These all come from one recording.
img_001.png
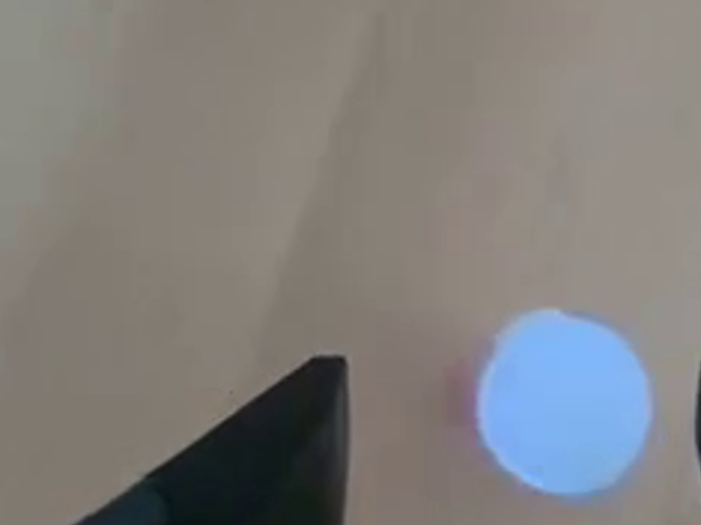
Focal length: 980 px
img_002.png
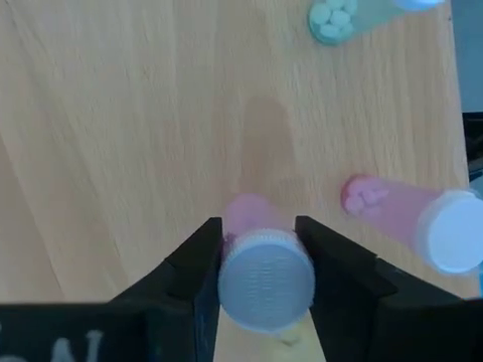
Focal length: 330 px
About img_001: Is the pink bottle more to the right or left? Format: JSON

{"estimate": "right"}

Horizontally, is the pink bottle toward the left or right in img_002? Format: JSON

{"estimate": "right"}

